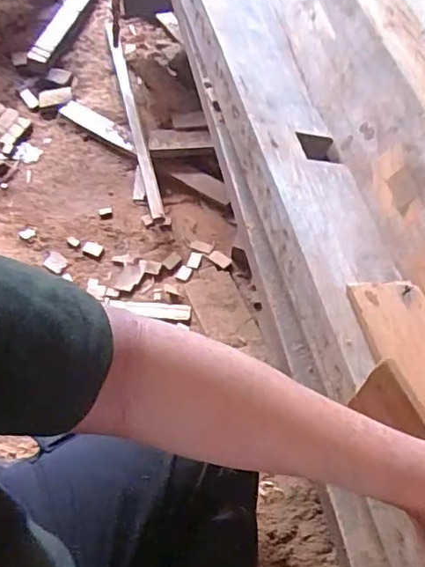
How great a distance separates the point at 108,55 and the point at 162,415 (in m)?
1.323

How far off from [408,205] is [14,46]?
3.964 feet

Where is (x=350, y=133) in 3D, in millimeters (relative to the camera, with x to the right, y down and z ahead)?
(201, -209, 850)

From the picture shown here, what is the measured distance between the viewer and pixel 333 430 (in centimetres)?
36.0

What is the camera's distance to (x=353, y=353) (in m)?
0.604

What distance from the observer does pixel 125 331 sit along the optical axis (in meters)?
0.357

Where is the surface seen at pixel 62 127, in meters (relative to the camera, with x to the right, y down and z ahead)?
(-0.345, -0.346, 1.355)

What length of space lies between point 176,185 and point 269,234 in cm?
54.0

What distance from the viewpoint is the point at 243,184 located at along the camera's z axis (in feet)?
2.632

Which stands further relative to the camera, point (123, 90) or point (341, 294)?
point (123, 90)

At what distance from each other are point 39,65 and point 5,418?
130.1 centimetres

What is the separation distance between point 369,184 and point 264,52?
11.48 inches

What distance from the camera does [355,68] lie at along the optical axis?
88.3cm

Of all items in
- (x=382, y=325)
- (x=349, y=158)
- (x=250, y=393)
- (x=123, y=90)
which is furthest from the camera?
(x=123, y=90)

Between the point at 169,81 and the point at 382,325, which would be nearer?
the point at 382,325

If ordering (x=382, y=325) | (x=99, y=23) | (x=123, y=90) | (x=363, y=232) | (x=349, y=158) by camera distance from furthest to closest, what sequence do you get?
(x=99, y=23) → (x=123, y=90) → (x=349, y=158) → (x=363, y=232) → (x=382, y=325)

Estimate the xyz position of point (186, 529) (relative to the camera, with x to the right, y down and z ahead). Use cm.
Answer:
(-3.1, 30.2, 62.8)

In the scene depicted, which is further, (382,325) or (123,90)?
(123,90)

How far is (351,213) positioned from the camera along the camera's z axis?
30.16 inches

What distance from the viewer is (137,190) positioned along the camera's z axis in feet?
4.047

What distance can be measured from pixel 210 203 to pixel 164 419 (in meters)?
0.873

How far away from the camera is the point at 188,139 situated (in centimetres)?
124.7

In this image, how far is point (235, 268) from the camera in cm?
108.8
